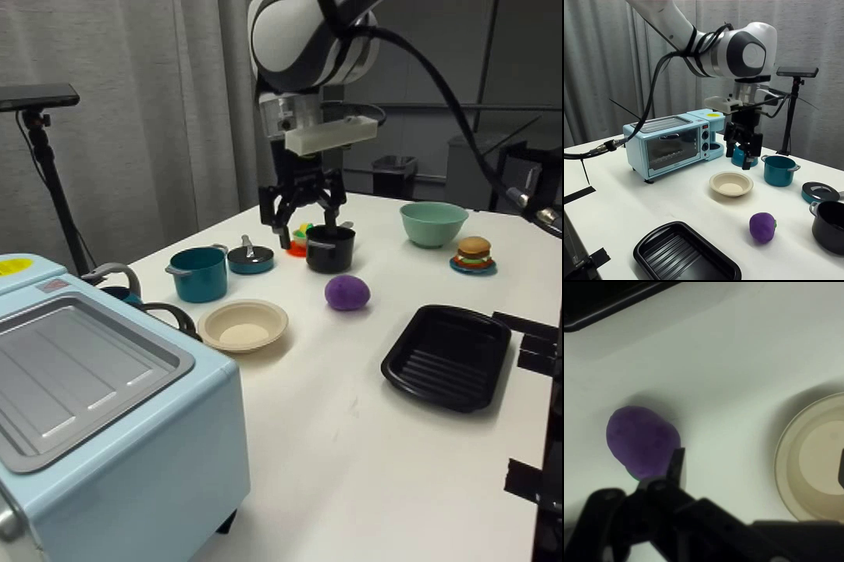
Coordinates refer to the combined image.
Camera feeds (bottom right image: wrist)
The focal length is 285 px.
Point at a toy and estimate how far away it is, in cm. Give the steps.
Pixel: (641, 437)
Endpoints: (623, 465), (659, 415)
Size in pixels = sqrt((659 - 623)**2 + (465 - 415)**2) = 62 px
Physical size ~ 6.2 cm
Depth = focal length * physical size / size in pixels = 285 * 6.2 / 62 = 28.5 cm
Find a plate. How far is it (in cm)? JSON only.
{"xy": [820, 457], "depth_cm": 33.1}
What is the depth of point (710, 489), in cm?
34.7
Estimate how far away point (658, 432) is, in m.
0.285
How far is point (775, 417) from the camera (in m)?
0.329
